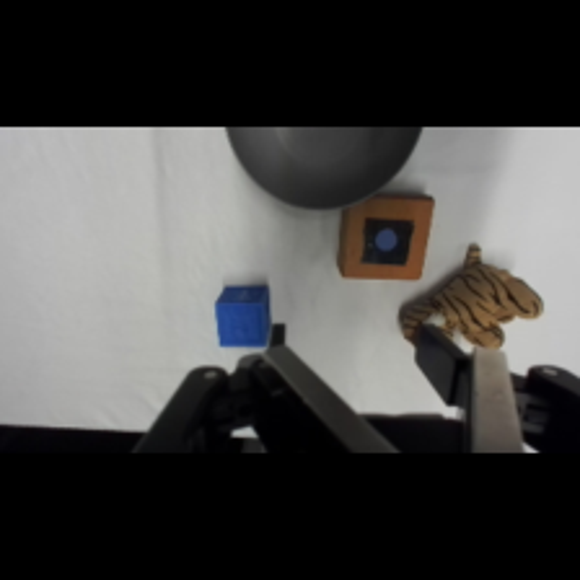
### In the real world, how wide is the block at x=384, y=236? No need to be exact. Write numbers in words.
Nine centimetres

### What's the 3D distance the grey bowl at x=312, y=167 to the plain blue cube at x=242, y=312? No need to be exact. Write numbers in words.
Eighteen centimetres

